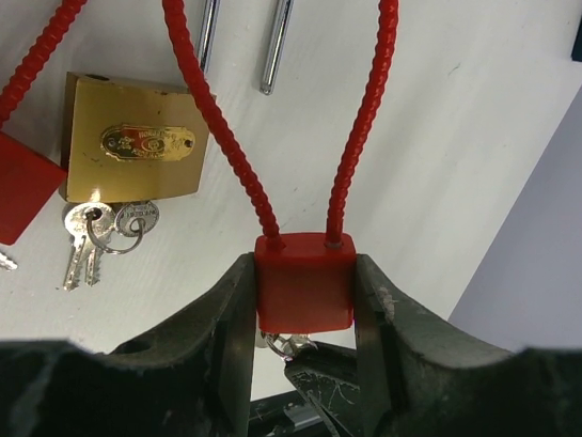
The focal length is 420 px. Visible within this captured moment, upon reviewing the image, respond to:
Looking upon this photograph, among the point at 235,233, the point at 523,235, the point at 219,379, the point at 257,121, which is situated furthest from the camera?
the point at 523,235

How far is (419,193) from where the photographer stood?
36.9 centimetres

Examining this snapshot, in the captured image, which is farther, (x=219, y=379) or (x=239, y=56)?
(x=239, y=56)

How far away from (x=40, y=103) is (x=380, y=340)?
135mm

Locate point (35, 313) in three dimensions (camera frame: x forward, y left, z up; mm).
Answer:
(179, 106, -40)

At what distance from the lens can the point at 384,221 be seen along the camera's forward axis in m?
0.349

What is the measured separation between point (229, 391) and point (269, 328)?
0.052 meters

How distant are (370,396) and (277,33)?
158 mm

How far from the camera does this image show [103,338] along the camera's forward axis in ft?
0.682

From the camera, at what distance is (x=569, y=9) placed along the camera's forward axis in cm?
41.6

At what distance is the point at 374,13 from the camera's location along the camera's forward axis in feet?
0.754

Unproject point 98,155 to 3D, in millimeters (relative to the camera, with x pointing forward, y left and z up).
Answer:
(150, 68, 22)

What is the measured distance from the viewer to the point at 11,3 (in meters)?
0.127

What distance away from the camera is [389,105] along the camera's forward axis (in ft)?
0.914

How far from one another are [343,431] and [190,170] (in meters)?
0.123

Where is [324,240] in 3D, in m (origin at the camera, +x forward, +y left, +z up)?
(0.140, -0.011, -0.007)

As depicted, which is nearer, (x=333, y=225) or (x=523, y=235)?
(x=333, y=225)

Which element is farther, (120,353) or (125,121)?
(125,121)

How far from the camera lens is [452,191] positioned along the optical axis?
41.7cm

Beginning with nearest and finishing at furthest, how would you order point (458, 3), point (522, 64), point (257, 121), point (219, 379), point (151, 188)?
point (219, 379) < point (151, 188) < point (257, 121) < point (458, 3) < point (522, 64)

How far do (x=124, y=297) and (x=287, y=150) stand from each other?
113 millimetres

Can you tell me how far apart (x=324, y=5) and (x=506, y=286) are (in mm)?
583

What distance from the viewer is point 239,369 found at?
0.103m
